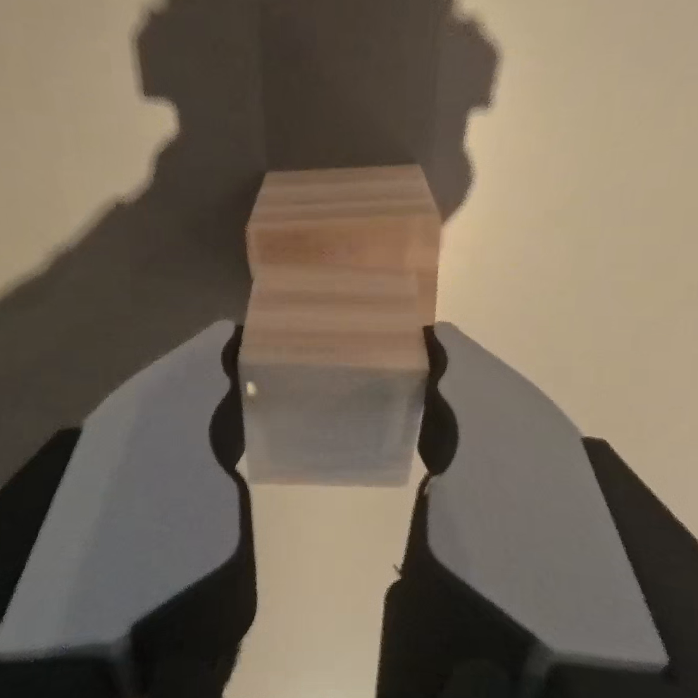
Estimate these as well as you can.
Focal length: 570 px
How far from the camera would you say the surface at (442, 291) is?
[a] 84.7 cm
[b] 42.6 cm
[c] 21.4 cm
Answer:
c
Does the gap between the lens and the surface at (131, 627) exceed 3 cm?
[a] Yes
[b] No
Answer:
a
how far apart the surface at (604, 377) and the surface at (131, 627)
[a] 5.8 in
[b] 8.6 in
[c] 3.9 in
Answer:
b
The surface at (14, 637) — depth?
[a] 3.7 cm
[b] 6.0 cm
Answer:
b
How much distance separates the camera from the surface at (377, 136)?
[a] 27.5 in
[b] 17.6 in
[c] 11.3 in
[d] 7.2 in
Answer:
d
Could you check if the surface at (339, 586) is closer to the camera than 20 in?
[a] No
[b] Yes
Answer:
b
